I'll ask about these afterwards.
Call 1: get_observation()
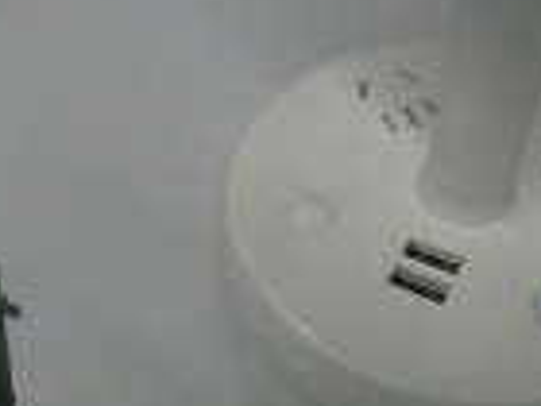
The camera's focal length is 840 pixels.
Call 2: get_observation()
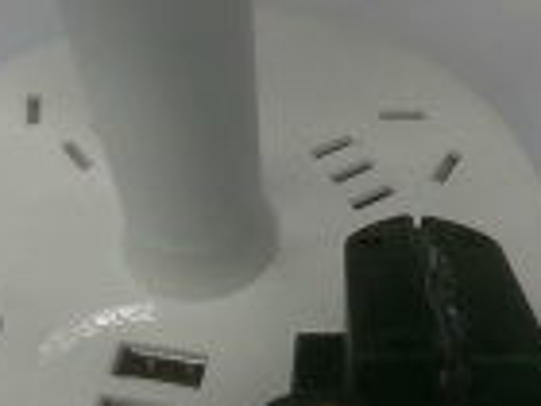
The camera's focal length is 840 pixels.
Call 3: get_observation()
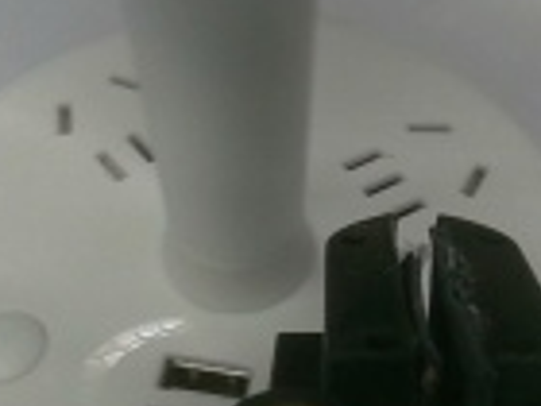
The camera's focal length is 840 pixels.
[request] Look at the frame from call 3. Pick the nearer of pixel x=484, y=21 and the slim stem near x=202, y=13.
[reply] the slim stem near x=202, y=13
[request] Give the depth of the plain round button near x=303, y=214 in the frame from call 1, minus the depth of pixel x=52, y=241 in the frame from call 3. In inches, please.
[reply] 2.3 inches
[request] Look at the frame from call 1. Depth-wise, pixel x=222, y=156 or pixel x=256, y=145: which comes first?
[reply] pixel x=256, y=145
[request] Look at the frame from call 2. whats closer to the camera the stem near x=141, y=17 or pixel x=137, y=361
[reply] the stem near x=141, y=17
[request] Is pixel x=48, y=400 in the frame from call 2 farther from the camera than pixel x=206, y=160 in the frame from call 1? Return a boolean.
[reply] false
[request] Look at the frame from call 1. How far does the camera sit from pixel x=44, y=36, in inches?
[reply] 11.2 inches
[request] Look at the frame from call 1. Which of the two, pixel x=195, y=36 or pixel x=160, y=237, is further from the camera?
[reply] pixel x=195, y=36
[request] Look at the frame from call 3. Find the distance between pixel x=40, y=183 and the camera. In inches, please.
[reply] 5.7 inches
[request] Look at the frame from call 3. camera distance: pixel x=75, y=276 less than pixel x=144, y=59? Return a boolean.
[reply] false
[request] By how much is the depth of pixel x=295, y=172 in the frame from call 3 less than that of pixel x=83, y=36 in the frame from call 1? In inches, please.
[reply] 6.7 inches
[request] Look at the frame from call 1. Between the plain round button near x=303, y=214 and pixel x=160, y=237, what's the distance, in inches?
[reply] 2.0 inches
